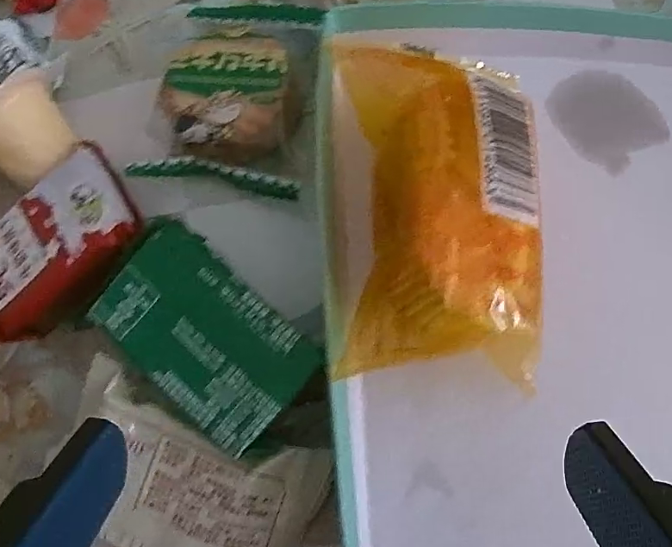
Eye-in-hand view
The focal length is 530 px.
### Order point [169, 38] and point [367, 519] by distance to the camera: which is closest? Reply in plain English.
Point [367, 519], it seems.

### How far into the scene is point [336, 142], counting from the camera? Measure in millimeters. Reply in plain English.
Close to 164mm.

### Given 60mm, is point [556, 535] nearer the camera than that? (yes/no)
no

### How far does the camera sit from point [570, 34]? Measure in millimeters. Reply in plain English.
Somewhere near 179mm.

